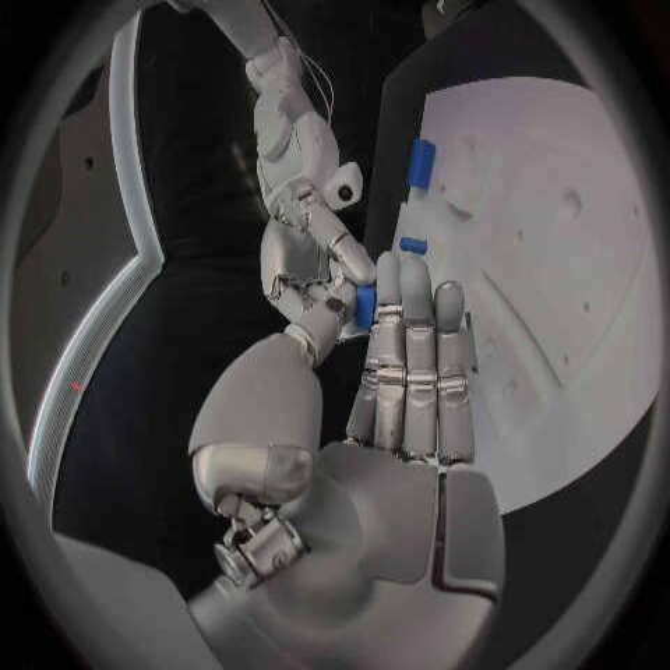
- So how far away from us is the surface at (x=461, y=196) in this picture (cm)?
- ~16cm
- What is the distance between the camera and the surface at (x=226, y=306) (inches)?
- ~41in
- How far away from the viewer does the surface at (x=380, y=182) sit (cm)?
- ~49cm
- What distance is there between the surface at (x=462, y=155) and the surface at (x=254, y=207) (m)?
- ~1.30m
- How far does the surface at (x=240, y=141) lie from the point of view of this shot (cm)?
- ~81cm
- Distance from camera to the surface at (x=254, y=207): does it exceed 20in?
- yes
